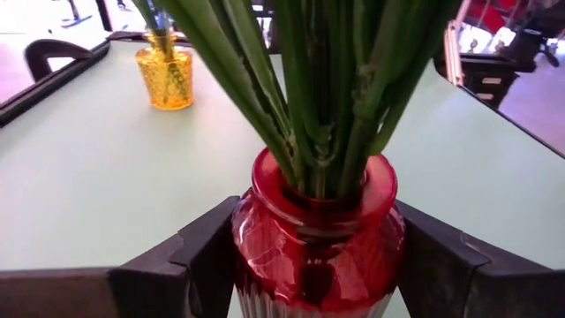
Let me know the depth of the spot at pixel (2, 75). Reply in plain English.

Measured from the camera, the spot at pixel (2, 75) is 2.250 meters away.

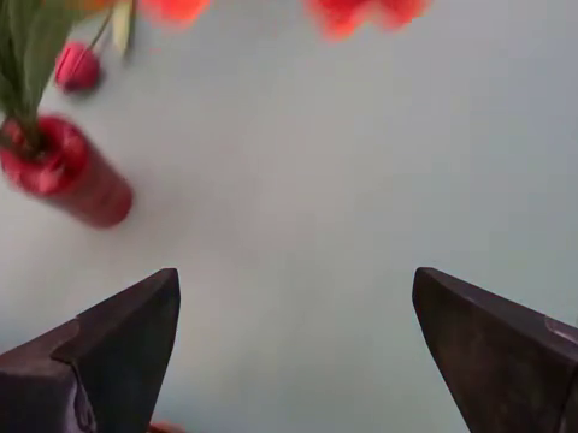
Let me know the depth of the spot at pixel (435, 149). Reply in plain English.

Measured from the camera, the spot at pixel (435, 149) is 0.391 meters away.

